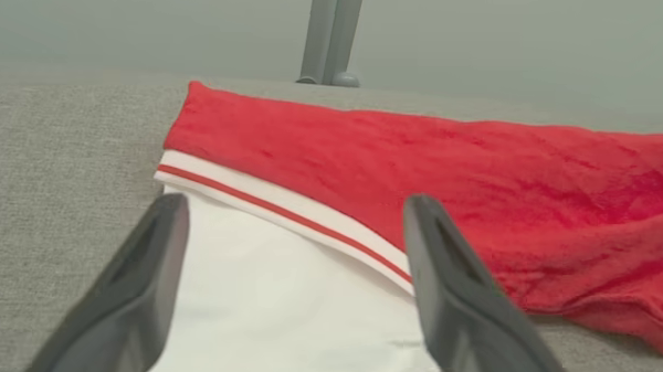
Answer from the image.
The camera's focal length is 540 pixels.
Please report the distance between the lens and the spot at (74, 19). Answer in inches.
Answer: 25.0 inches
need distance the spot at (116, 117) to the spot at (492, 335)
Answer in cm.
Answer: 29.4 centimeters
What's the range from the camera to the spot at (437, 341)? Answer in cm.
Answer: 8.6 centimeters
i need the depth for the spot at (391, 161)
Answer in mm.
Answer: 245 millimeters
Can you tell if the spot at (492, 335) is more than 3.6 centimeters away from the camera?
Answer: Yes
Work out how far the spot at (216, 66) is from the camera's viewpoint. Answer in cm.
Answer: 70.7 centimeters
